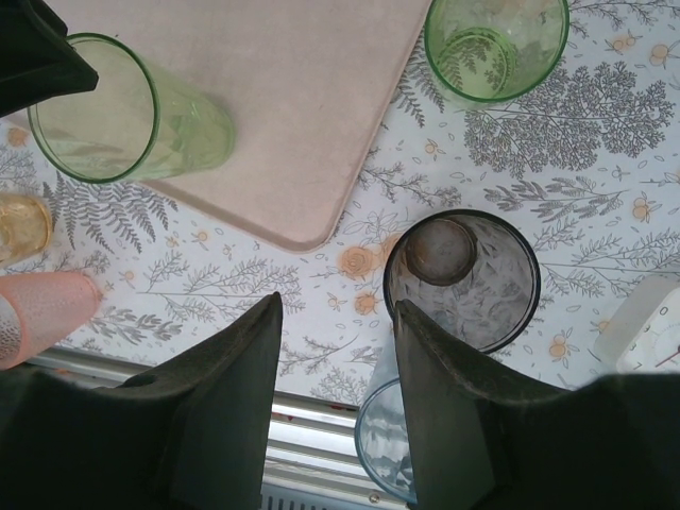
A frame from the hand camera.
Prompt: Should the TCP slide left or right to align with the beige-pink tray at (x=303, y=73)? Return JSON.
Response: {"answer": "left"}

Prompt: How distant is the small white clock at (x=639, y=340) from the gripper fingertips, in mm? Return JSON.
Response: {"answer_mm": 293}

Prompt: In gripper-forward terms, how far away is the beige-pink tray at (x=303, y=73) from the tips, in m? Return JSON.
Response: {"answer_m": 0.261}

